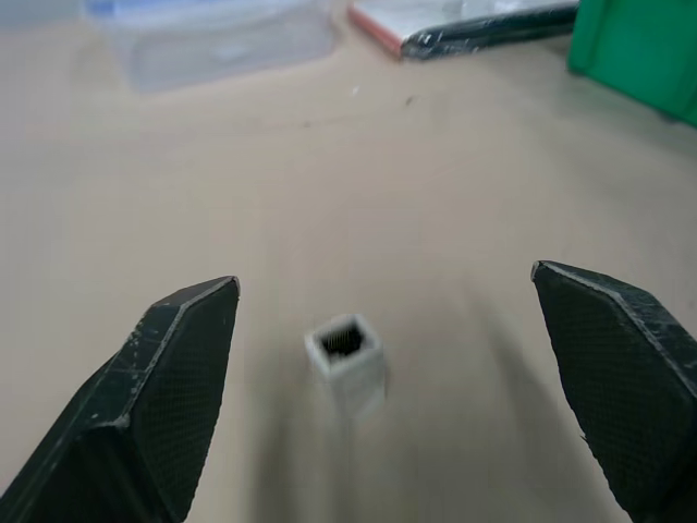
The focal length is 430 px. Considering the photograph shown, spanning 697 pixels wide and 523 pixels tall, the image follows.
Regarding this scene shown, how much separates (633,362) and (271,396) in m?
0.111

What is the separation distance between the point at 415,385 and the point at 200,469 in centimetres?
8.6

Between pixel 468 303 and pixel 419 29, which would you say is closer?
pixel 468 303

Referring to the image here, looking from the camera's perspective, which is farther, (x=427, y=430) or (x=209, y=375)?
(x=427, y=430)

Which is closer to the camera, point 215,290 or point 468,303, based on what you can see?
point 215,290

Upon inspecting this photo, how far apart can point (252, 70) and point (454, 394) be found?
31.3 cm

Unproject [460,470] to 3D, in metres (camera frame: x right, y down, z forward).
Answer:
(0.032, 0.059, 0.121)

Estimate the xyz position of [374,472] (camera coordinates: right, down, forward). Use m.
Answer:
(0.007, 0.062, 0.126)

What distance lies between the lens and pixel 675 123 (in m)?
0.267

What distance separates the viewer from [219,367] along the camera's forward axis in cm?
8.7

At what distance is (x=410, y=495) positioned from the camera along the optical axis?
0.392 ft

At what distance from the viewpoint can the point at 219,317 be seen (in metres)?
0.088

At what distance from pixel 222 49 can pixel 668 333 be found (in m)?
0.371

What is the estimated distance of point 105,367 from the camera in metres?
0.066

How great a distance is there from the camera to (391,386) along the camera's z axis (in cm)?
14.7

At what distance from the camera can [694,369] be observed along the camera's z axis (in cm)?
5.9

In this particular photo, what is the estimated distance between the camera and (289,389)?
0.487ft

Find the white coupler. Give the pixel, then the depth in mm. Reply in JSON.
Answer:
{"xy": [346, 351], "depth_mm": 135}
